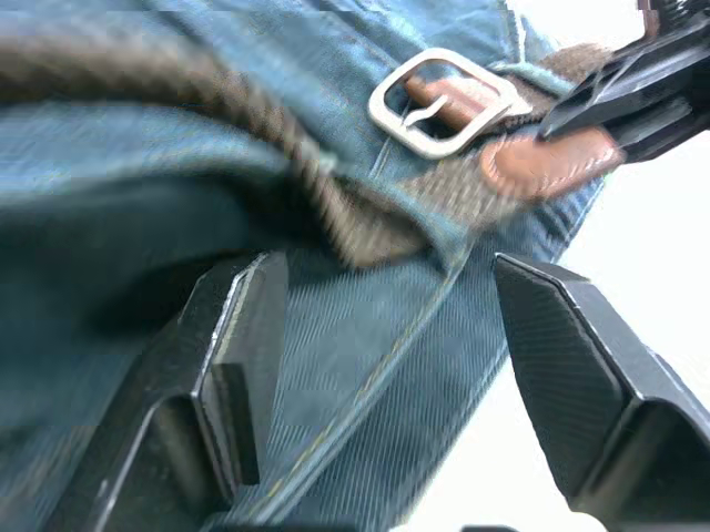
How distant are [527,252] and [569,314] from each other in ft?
0.31

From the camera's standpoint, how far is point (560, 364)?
0.231 ft

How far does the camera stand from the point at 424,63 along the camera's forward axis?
0.17m

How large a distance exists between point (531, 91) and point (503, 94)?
0.093ft

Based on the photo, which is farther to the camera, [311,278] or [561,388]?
[311,278]

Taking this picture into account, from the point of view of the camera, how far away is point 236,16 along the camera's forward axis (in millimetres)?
156

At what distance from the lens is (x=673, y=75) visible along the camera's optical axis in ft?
0.45

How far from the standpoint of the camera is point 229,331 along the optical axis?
6.3cm

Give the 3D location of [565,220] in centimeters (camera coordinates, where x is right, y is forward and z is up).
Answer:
(8.8, 17.9, 1.9)

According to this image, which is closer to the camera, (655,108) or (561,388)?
(561,388)

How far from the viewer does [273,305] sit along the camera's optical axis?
8.0 centimetres

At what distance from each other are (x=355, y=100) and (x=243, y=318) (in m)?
0.12

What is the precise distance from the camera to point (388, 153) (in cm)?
14.9

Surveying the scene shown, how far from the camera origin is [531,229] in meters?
0.16

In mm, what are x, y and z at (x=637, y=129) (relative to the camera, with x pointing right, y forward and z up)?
(98, 147, 48)

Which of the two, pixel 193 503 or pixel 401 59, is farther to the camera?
pixel 401 59

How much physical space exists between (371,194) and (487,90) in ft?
0.25

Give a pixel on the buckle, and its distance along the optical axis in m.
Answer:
(440, 102), 0.160 m
